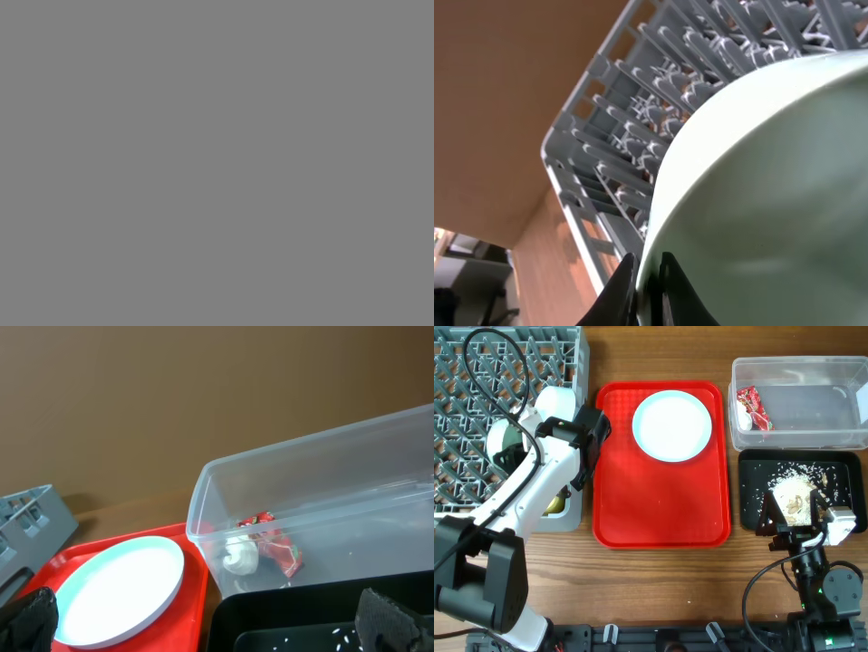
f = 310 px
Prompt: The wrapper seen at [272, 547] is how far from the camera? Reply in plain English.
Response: Close to 28.4cm.

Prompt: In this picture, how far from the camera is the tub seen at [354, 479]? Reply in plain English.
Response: Somewhere near 42.7cm.

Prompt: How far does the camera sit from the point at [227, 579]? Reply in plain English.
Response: Approximately 31.7cm.

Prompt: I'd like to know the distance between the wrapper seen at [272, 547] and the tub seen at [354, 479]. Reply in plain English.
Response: ~20.8cm

